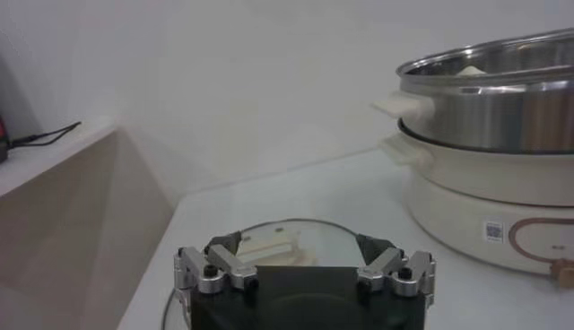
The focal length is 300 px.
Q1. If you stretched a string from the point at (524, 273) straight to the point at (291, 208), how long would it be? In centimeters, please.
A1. The distance is about 34.8 centimeters.

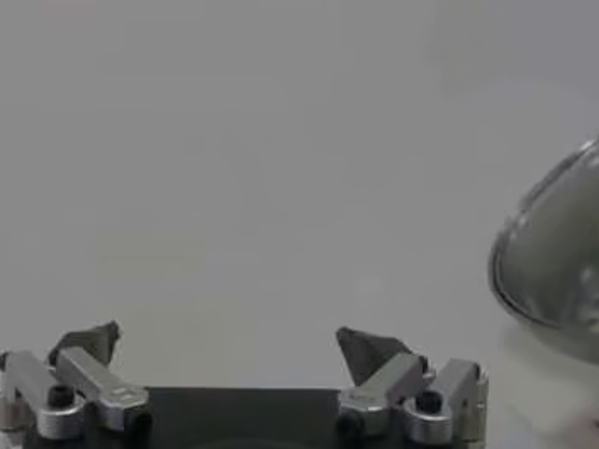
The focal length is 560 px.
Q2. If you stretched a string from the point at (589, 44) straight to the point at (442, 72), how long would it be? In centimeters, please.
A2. The distance is about 16.2 centimeters.

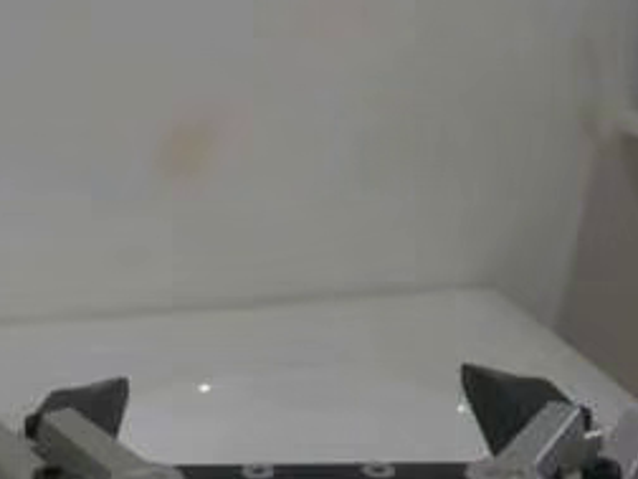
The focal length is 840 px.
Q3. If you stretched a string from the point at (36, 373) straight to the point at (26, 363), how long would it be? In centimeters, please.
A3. The distance is about 1.8 centimeters.

